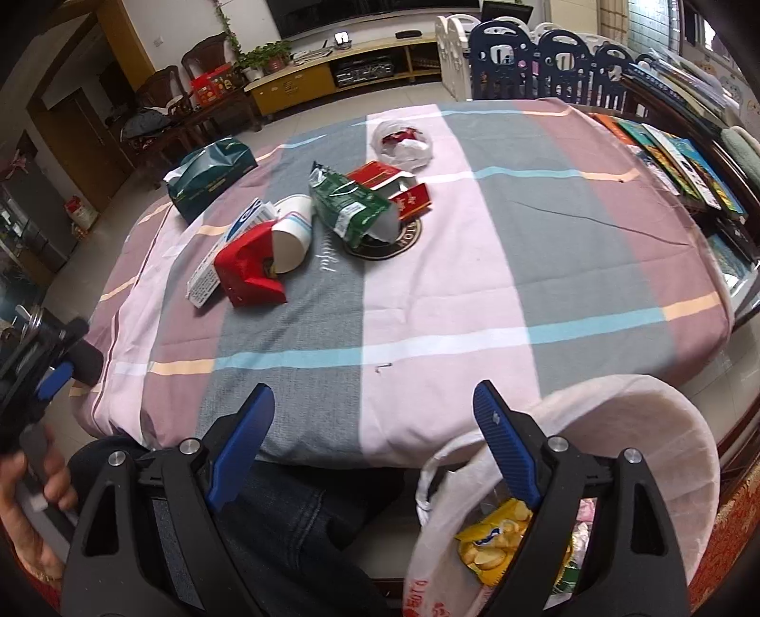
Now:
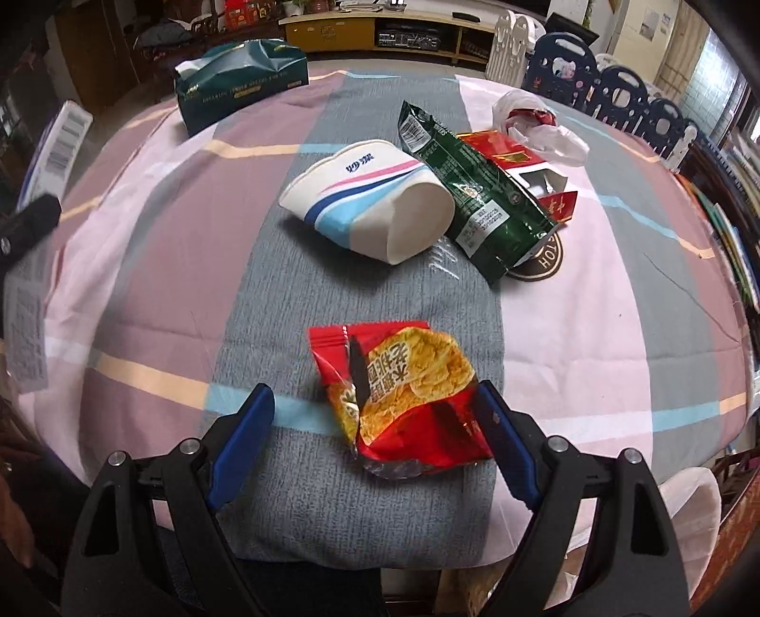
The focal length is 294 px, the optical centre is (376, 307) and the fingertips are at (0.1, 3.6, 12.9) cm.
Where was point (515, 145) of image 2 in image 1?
[382, 167]
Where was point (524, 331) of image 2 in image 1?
[380, 291]
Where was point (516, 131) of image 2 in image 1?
[384, 155]
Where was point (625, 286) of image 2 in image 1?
[488, 235]
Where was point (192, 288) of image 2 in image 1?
[202, 315]
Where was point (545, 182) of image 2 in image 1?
[399, 186]
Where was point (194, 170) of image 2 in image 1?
[193, 249]
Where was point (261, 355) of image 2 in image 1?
[238, 337]
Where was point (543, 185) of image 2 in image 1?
[398, 189]
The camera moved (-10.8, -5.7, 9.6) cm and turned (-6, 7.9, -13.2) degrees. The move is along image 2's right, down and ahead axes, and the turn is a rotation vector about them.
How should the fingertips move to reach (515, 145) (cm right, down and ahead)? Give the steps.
Same point in image 1: (382, 167)
Lens distortion: too large to triangulate
Estimated depth ≈ 19.3 cm
Right of the camera ≈ 11.4 cm
Down from the camera ≈ -13.3 cm
Offset = (right, down, depth) − fingertips = (11.4, -13.3, 19.3) − (0.1, 3.6, 12.9) = (11.3, -16.9, 6.4) cm
Between the fingers? no
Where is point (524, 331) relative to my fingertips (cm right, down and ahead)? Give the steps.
Same point in image 1: (380, 291)
Lens distortion: too large to triangulate
Estimated depth ≈ 14.9 cm
Right of the camera ≈ 8.3 cm
Down from the camera ≈ 1.3 cm
Offset = (right, down, depth) − fingertips = (8.3, 1.3, 14.9) − (0.1, 3.6, 12.9) = (8.2, -2.3, 2.0) cm
Between the fingers? no
